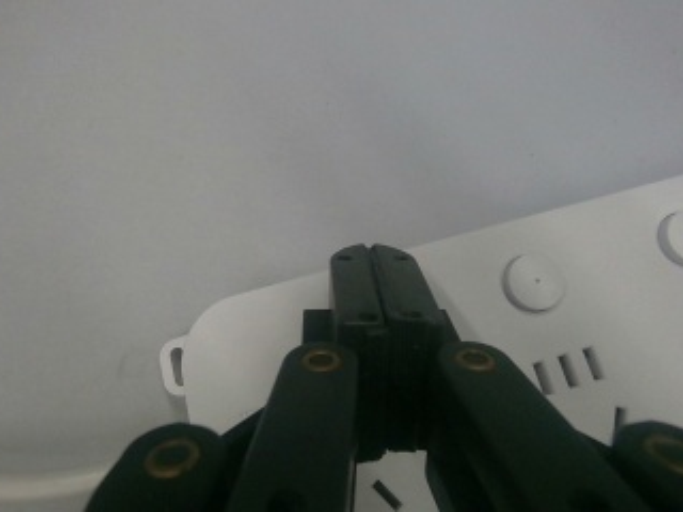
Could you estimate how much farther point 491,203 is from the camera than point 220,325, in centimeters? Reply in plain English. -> Measured from the camera, point 491,203 sits behind point 220,325 by 4.5 cm.
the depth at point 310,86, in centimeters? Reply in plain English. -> Measured from the camera, point 310,86 is 16.3 cm away.
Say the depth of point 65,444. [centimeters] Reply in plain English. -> Measured from the camera, point 65,444 is 12.8 cm away.
